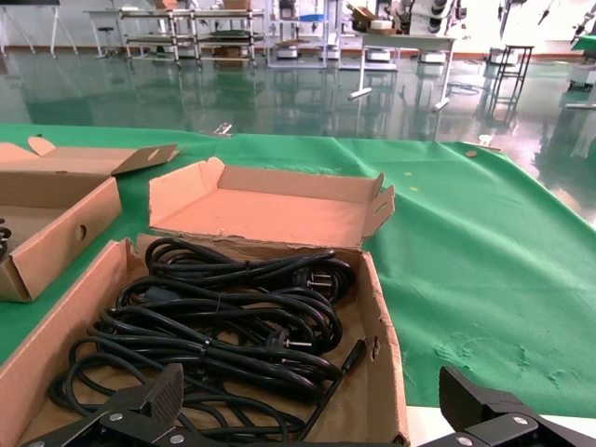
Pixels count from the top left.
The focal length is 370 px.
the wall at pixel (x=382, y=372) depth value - 0.23 metres.
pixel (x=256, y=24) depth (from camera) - 4.25 metres.
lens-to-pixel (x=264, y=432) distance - 0.22 metres.
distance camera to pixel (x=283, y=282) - 0.32 metres.
